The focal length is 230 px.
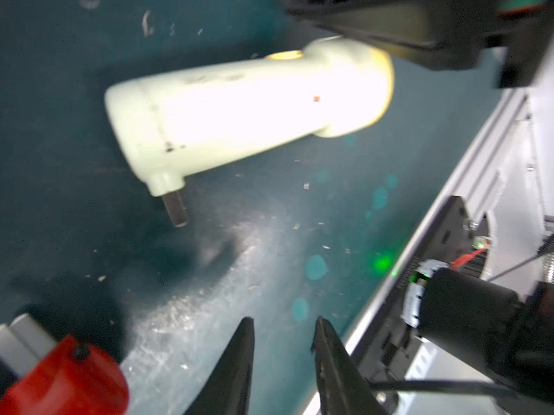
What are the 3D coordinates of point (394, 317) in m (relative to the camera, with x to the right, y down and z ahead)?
(0.103, 0.090, 0.202)

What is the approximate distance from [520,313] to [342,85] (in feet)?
0.608

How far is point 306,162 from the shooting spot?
0.149m

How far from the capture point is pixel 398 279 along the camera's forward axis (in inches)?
8.24

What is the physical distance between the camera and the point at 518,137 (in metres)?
0.301

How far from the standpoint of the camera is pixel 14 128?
8.7cm

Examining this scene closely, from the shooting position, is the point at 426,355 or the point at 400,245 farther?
the point at 426,355

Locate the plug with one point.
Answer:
(173, 208)

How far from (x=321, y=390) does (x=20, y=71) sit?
153mm

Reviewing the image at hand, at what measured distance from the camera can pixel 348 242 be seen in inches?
6.94

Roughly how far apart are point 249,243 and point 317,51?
9.8 cm

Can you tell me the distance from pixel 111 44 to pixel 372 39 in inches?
4.35

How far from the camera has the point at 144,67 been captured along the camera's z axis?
0.336 ft

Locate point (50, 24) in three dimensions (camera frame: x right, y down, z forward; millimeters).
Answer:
(-84, -64, 87)

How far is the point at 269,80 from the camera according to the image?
9.0cm

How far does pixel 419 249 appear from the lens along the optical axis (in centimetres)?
21.7

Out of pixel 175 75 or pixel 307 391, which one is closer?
pixel 175 75

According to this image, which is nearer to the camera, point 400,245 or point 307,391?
point 307,391
